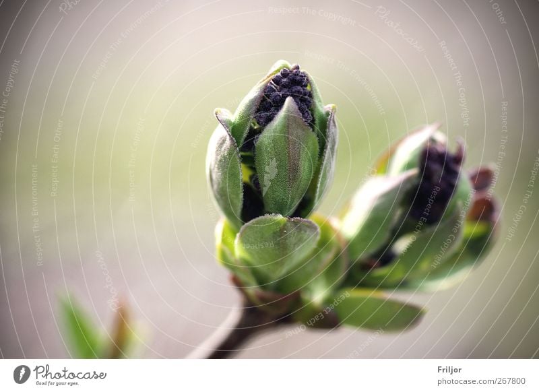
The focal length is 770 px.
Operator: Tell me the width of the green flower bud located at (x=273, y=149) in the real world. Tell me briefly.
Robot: The green flower bud located at (x=273, y=149): about 0.5 in.
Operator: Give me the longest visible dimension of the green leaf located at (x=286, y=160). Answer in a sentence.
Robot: I'd put the green leaf located at (x=286, y=160) at 0.5 in.
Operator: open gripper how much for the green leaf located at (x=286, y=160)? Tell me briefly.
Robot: Probably around 0.3 in.
